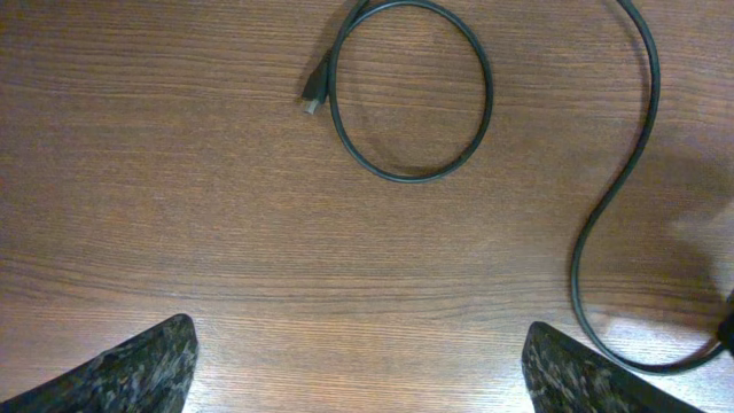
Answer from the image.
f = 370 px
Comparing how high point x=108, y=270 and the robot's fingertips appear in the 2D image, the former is higher.
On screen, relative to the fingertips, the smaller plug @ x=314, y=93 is higher.
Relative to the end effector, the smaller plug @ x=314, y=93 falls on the left.
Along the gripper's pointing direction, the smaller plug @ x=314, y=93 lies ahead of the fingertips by 23.1 centimeters.
